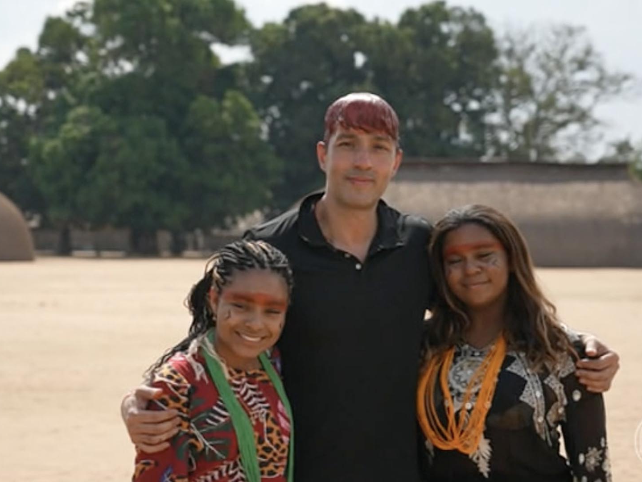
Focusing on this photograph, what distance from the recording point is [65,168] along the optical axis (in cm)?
4181

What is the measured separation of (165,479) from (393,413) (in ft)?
2.02

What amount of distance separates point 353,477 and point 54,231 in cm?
4649

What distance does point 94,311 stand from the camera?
593 inches

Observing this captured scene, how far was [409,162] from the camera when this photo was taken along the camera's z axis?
126ft

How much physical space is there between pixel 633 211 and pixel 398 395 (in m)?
34.6

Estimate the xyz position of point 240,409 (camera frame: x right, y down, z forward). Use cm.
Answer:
(-19, 39, 272)

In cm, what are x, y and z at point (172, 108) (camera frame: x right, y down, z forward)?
(-561, -499, 4445)

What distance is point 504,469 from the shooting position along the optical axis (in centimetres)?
297

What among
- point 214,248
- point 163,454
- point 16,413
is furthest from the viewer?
point 214,248

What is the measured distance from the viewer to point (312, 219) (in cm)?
309

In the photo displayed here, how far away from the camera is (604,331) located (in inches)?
517

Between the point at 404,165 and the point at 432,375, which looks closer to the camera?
the point at 432,375

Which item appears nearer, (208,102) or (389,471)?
(389,471)

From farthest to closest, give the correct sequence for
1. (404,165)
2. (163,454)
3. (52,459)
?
1. (404,165)
2. (52,459)
3. (163,454)

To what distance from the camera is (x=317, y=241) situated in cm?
301

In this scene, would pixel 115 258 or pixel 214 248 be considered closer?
pixel 115 258

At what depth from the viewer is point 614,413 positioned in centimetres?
765

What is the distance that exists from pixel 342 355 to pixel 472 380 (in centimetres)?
33

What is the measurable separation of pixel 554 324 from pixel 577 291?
1823 cm

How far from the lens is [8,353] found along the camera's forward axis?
1060 cm

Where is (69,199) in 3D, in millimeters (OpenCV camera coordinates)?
(-8991, -1492, 42060)

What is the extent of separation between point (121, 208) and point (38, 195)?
22.8ft
